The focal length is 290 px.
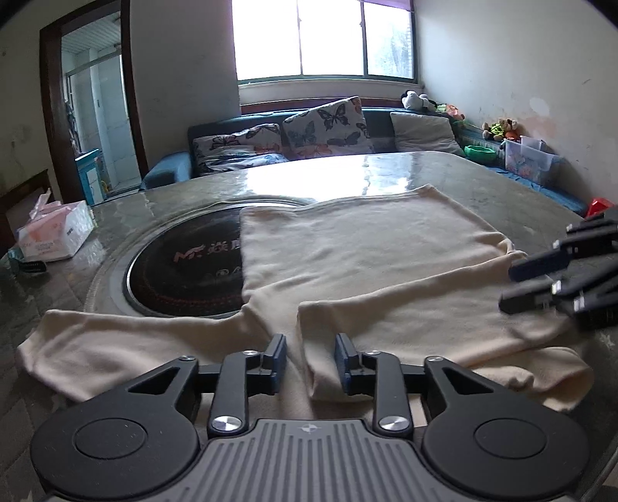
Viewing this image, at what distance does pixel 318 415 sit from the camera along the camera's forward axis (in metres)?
0.138

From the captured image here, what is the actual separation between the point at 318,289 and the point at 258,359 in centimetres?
11.7

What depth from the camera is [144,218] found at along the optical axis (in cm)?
40.5

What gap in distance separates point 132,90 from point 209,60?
1.950 ft

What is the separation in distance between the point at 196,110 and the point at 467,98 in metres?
2.358

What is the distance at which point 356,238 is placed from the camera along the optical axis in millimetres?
292

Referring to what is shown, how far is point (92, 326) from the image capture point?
0.650ft

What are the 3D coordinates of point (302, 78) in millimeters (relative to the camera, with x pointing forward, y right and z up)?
(2343, -87, 1885)

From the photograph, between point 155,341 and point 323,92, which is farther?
point 323,92

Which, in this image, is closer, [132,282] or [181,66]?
[132,282]

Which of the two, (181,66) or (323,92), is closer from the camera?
(181,66)

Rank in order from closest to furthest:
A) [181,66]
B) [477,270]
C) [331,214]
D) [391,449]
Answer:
[391,449] → [477,270] → [331,214] → [181,66]

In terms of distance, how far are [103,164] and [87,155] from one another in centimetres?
101.9

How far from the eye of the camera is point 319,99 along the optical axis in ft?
7.340

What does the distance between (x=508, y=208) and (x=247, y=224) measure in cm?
38.6

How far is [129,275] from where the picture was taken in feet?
0.901

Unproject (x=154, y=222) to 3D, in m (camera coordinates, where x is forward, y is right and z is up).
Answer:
(0.389, -0.239, 0.077)

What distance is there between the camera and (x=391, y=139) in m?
2.052

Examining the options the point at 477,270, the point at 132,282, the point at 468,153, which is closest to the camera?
the point at 477,270

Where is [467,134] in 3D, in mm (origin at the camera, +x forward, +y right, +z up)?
(2050, 1368, 1207)

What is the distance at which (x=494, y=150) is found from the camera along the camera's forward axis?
5.779ft

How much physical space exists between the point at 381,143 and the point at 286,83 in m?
1.105

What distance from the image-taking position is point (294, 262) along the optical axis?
26.5cm
